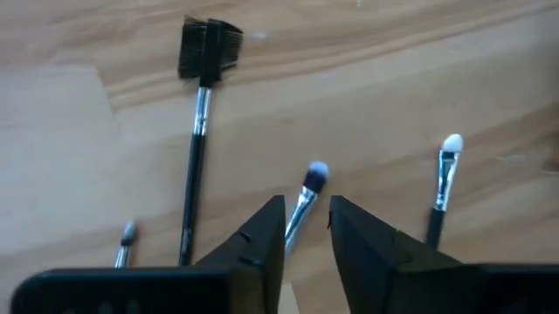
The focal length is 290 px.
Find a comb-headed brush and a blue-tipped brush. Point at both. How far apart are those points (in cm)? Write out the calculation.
Comb-headed brush: pixel (200, 96), depth ≈ 12.8 cm
Blue-tipped brush: pixel (307, 188), depth ≈ 14.1 cm
Difference in the image plane ≈ 6.5 cm
Depth difference = 14.1 - 12.8 = 1.3 cm
Total distance = sqrt(difference in the image plane^2 + depth difference^2) = sqrt(6.5^2 + 1.3^2) = 6.6 cm
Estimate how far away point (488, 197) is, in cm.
15.0
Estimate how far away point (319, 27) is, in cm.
12.9
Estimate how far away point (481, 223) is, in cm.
15.3
